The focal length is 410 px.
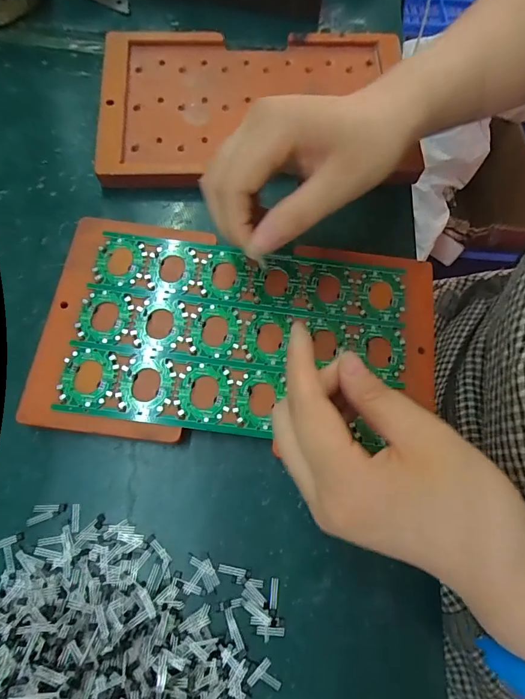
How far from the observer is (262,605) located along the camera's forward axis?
0.217m

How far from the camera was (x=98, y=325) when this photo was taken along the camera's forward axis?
0.251 m

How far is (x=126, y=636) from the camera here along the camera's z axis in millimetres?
205

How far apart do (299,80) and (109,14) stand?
0.587 ft

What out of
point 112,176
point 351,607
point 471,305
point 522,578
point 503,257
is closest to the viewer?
point 522,578

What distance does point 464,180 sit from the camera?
75.4 centimetres

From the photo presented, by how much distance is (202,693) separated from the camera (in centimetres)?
20.0

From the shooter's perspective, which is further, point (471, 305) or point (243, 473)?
point (471, 305)

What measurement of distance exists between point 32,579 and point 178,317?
16.2 cm

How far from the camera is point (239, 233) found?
0.211 meters

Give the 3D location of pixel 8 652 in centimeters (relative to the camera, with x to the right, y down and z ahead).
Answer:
(-12.1, 14.4, 19.3)

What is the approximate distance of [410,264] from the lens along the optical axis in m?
0.274

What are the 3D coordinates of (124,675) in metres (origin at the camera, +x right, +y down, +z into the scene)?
(-0.066, 0.157, 0.195)

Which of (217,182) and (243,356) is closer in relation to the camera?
(217,182)

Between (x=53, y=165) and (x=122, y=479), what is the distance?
0.770 ft

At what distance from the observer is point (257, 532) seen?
0.229 m

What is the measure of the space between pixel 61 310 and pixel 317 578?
21.9 centimetres

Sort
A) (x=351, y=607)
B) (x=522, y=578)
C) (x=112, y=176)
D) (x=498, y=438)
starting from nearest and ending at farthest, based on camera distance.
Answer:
(x=522, y=578), (x=498, y=438), (x=351, y=607), (x=112, y=176)

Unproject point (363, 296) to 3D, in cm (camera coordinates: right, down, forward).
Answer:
(6.6, -3.5, 26.5)

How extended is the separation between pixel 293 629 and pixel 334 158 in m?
0.244

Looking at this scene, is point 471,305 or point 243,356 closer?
point 243,356

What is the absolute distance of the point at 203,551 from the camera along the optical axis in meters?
0.226

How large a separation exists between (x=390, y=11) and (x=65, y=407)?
0.471 m
